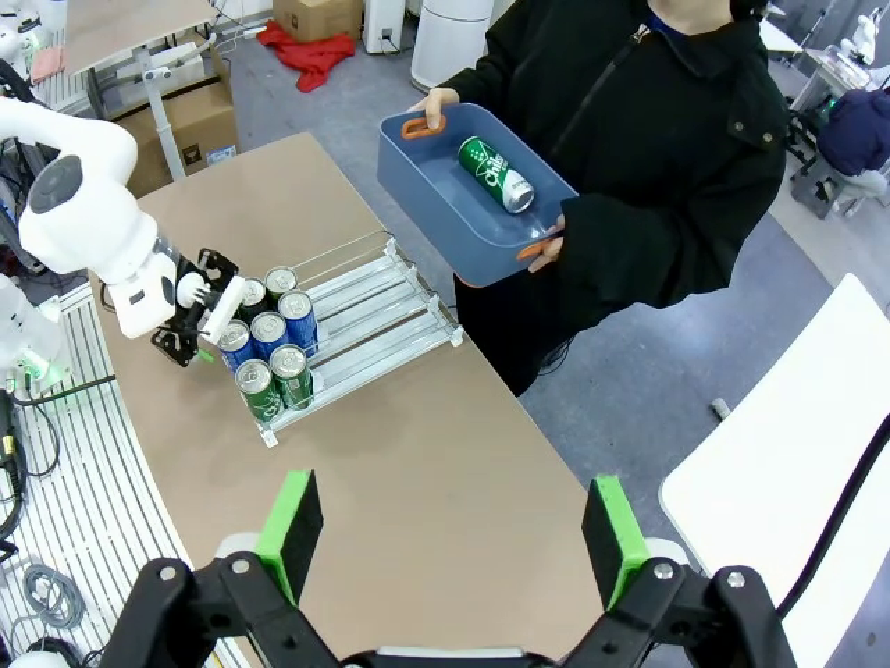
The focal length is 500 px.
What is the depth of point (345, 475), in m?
0.75
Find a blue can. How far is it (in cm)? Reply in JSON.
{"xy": [295, 305], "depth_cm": 71.8}
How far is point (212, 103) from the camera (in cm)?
182.7
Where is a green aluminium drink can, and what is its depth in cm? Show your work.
Pixel: (505, 184)
Endpoints: (484, 186), (508, 162)
Apparent size = sqrt((508 - 484)**2 + (186 - 162)**2) = 34 px
Physical size ~ 5.1 cm
Distance = focal length * physical size / apparent size = 500 * 5.1 / 34 = 75.0 cm
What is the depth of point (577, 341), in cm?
199.4
